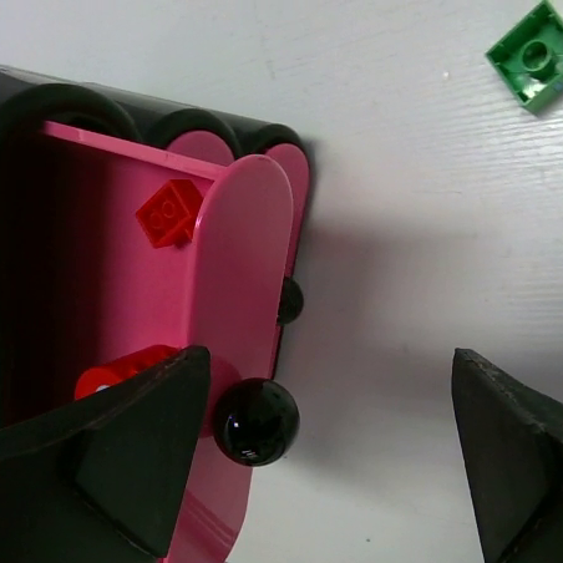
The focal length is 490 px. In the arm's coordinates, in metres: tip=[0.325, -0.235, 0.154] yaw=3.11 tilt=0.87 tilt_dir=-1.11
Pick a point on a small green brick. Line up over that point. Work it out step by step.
Small green brick: pixel (538, 56)
Going straight down, the gripper lands at: (463, 301)
Gap right in the image ≈ 0.037 m
Gap up in the image ≈ 0.116 m
Image right, in the arm's axes = (cos(yaw), sin(yaw)) = (cos(3.11), sin(3.11)) = (-1.000, 0.032)
Image up, in the arm's axes = (-sin(yaw), cos(yaw)) = (-0.032, -1.000)
Move = gap right × image right + gap up × image up = 0.037 × (-1.000, 0.032) + 0.116 × (-0.032, -1.000) = (-0.041, -0.115) m
Target = tip + move = (0.325, -0.235) + (-0.041, -0.115) = (0.284, -0.350) m
Length of the move = √((-0.041)² + (-0.115)²) = 0.122 m
Already lined up (within 0.02 m)? 0.122 ≥ 0.02, so no
